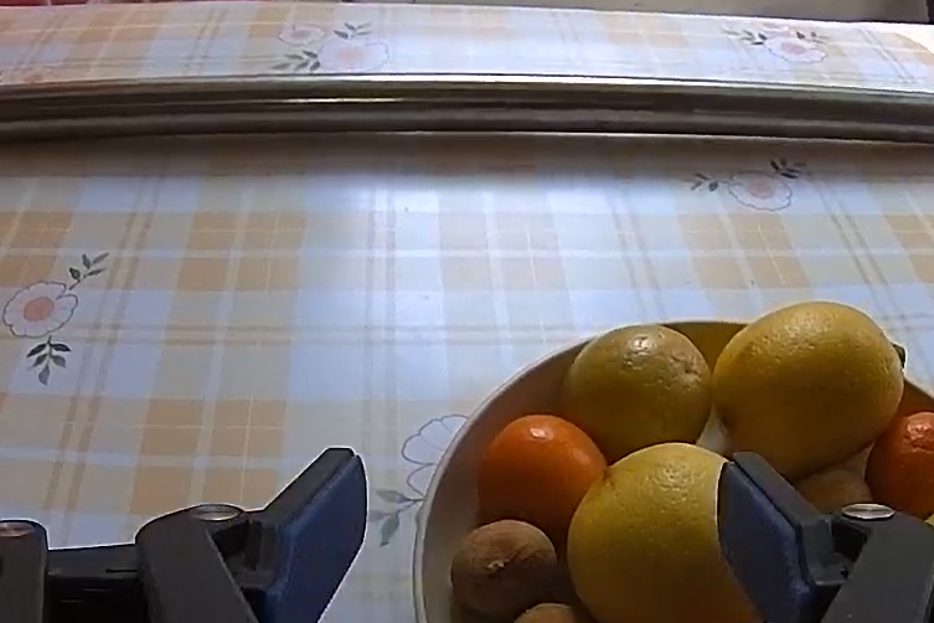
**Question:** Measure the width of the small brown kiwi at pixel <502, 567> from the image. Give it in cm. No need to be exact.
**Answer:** I'd estimate 3 cm.

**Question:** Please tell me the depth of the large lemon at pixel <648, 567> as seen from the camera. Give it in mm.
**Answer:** It's 216 mm away.

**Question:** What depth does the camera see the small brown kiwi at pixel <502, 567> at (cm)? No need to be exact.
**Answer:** Depth: 24 cm.

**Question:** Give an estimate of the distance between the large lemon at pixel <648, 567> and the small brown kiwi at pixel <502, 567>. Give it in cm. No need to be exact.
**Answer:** It's about 4 cm.

